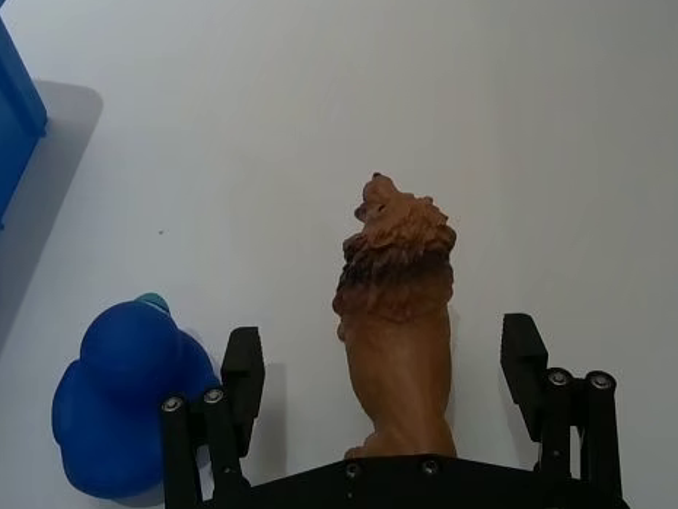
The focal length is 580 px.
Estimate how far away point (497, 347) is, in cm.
20.5
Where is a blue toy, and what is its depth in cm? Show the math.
Pixel: (136, 360)
Edges: (75, 485), (174, 323)
Apparent span = √((174 − 75)² + (485 − 323)²) = 190 px
Actual span ≈ 5.1 cm
Depth = focal length × actual span ÷ apparent span = 580 × 5.1 ÷ 190 = 15.6 cm
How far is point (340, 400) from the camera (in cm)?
19.1
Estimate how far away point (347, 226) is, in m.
0.230
